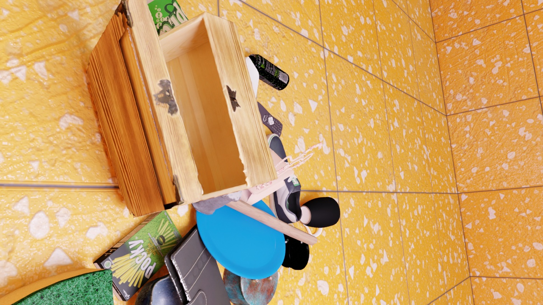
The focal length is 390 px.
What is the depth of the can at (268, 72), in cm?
102.5
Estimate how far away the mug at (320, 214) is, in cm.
108.3
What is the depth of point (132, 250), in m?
0.668
